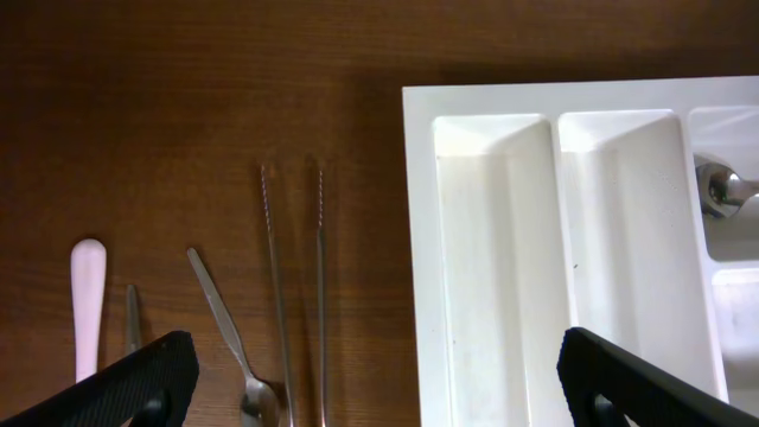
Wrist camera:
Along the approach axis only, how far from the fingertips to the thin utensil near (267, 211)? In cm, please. 17.6 cm
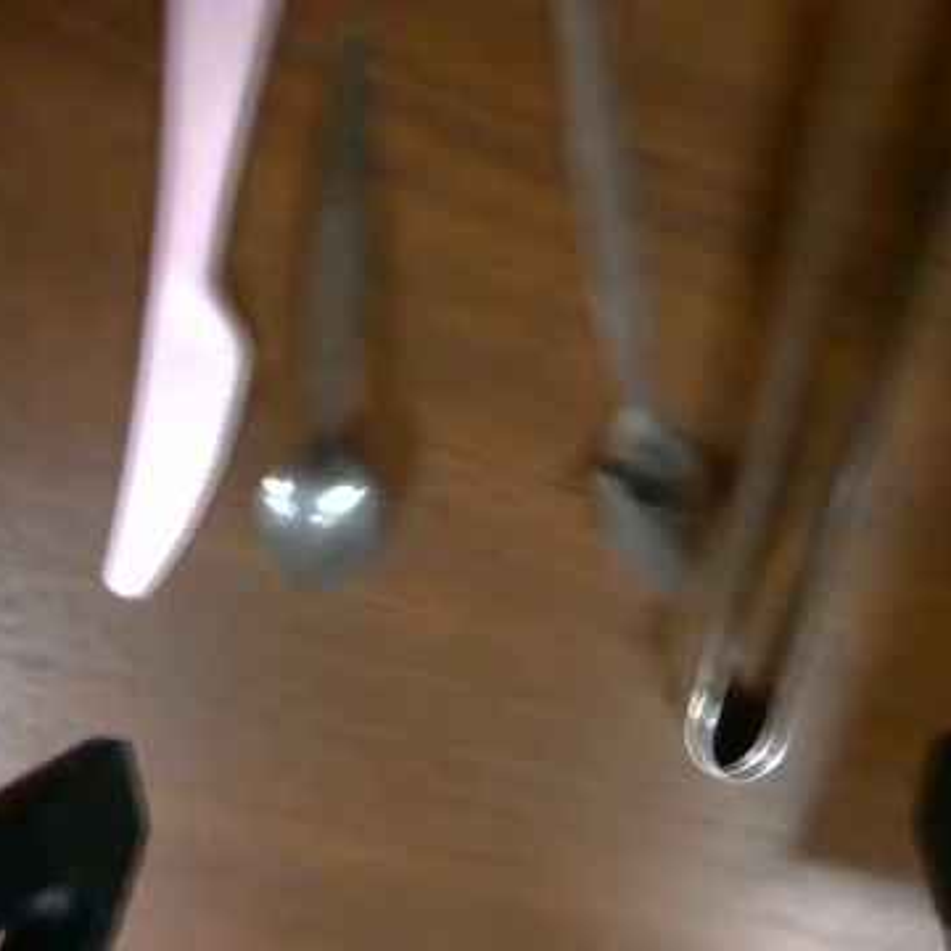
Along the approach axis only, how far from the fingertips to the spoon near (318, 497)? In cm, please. 11.5 cm
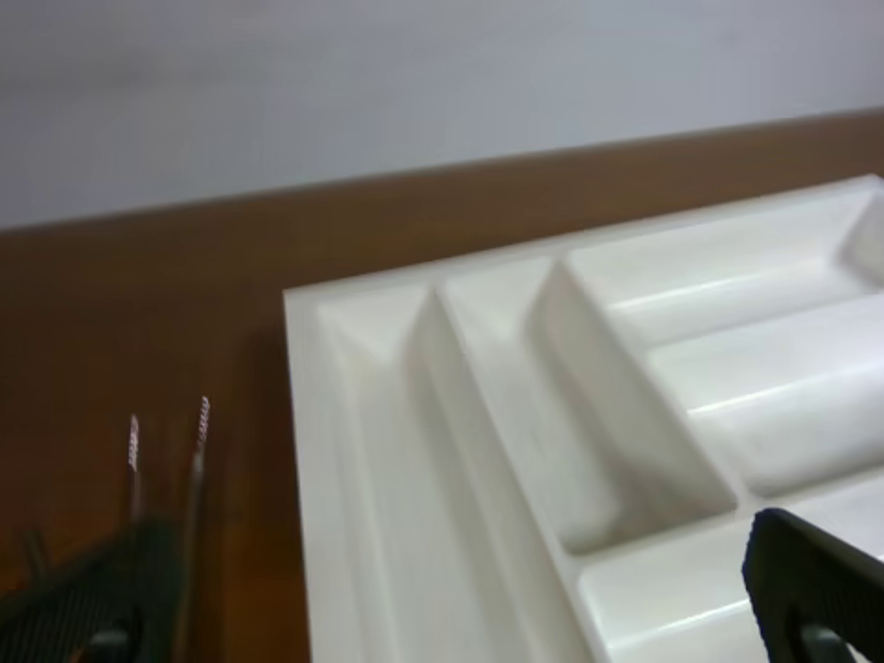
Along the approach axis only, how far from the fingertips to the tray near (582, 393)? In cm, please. 23.3 cm
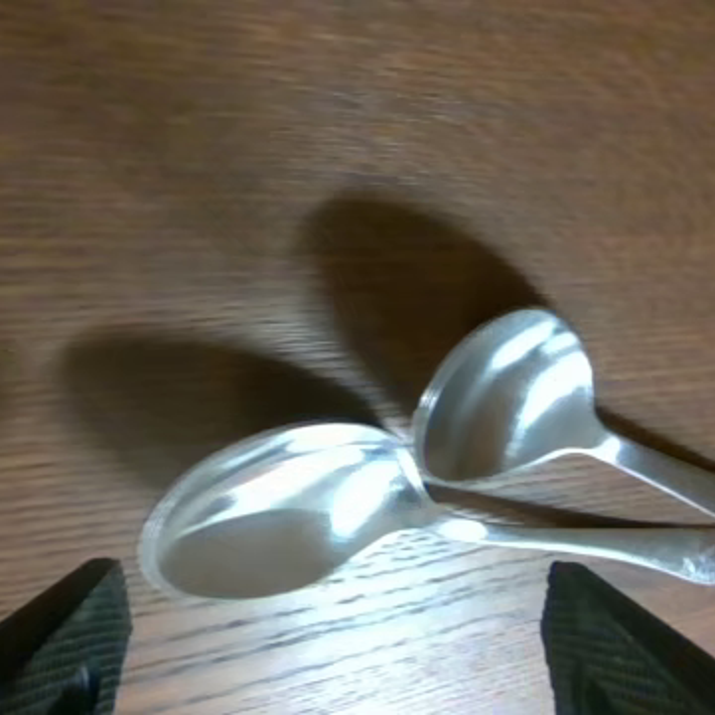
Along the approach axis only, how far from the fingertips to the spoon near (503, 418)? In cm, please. 4.9 cm
